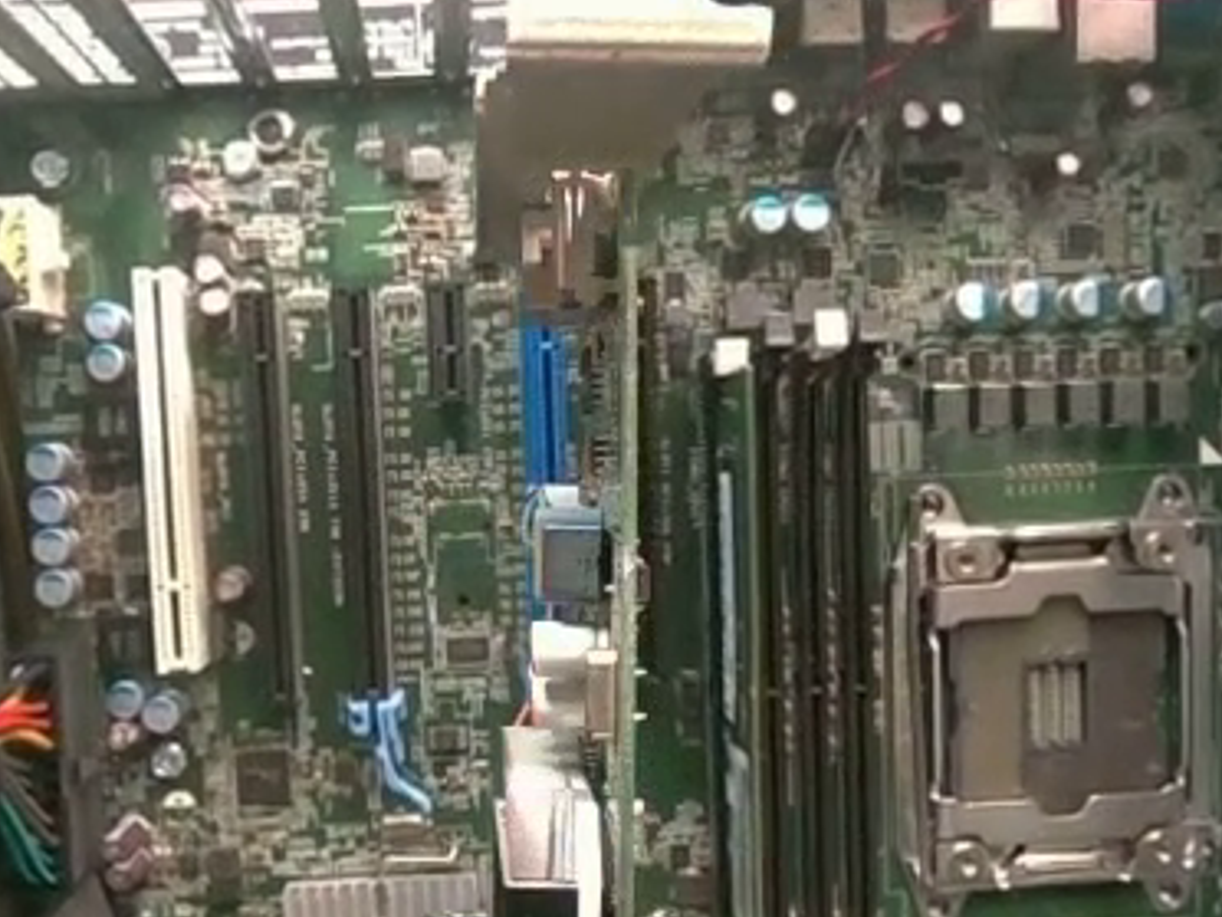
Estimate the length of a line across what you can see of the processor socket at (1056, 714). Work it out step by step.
Physical size ≈ 8.3 cm
Edge pixels: (1049, 528), (1064, 886)
Size in pixels = sqrt((1064 - 1049)^2 + (886 - 528)^2) = 358 px
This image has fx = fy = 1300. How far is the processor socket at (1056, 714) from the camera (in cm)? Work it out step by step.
Depth = focal length * physical size / size in pixels = 1300 * 8.3 / 358 = 30.1 cm
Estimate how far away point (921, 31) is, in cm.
27.1
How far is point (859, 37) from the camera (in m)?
0.270
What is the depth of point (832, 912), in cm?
29.6
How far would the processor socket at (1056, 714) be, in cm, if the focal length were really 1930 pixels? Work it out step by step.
Depth = focal length * physical size / size in pixels = 1930 * 8.3 / 358 = 44.7 cm
